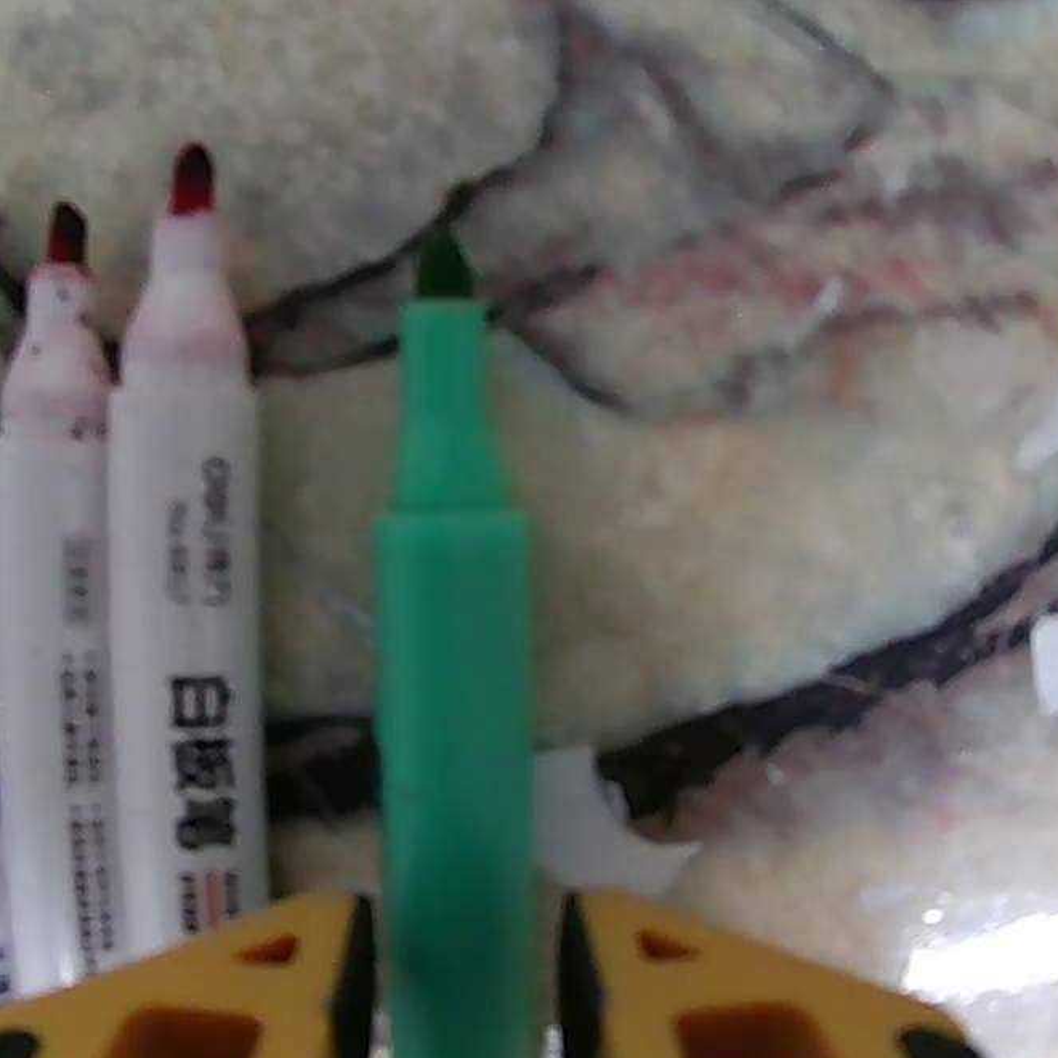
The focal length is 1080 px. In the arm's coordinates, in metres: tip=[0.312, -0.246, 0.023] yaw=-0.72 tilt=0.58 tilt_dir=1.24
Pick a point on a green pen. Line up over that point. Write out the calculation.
Green pen: at (451, 576)
Going straight down, the gripper lands at: (418, 891)
Error right in the picture ≈ 0.003 m
Error up in the picture ≈ 0.031 m
Picture right, in the arm's axes = (cos(yaw), sin(yaw)) = (cos(-0.72), sin(-0.72)) = (0.752, -0.659)
Picture up, in the arm's axes = (-sin(yaw), cos(yaw)) = (0.659, 0.752)
Move = error right × picture right + error up × picture up = 0.003 × (0.752, -0.659) + 0.031 × (0.659, 0.752) = (0.023, 0.021) m
Target = tip + move = (0.312, -0.246) + (0.023, 0.021) = (0.335, -0.225) m
Length of the move = √(0.023² + 0.021²) = 0.031 m
Lined up already (within 0.02 m)? 0.031 ≥ 0.02, so no
